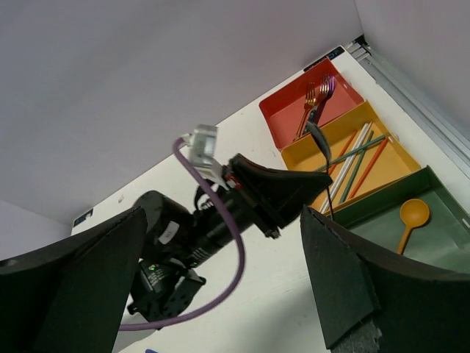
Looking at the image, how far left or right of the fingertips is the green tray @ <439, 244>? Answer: That's 31.4cm right.
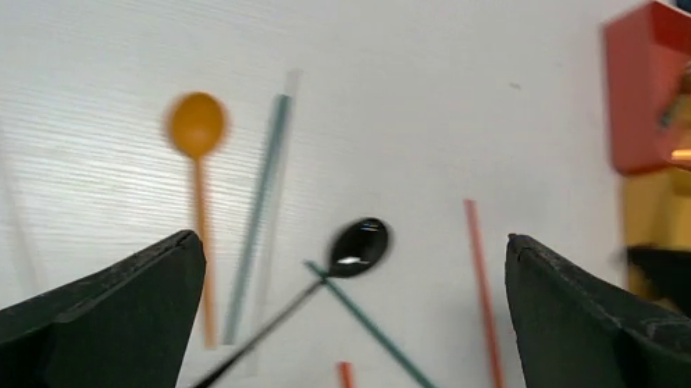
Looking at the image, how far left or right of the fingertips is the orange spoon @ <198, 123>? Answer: That's 11.8cm left.
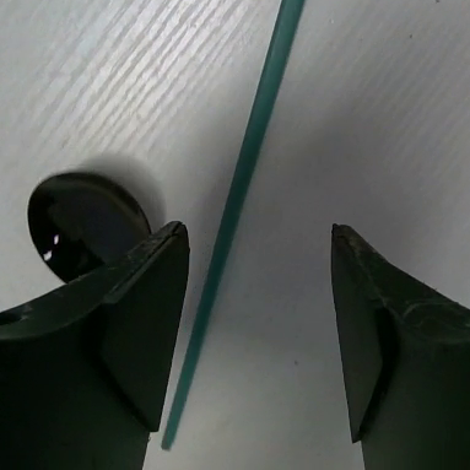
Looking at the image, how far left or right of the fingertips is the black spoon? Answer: That's 5.3cm left.
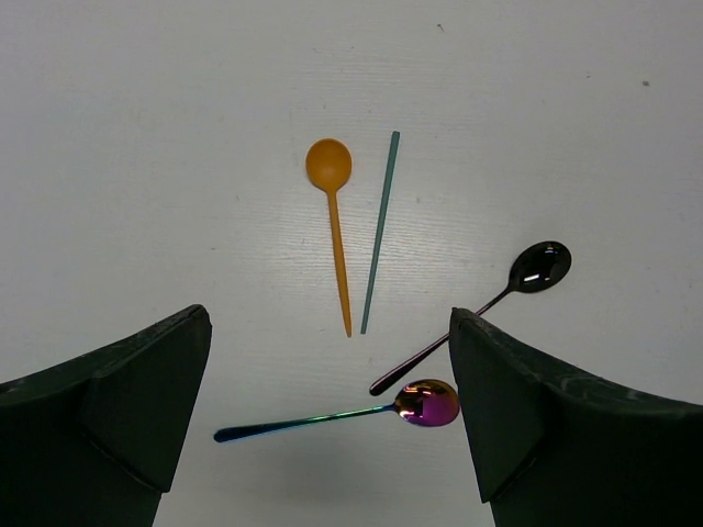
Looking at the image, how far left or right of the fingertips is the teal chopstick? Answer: That's 5.4cm right.
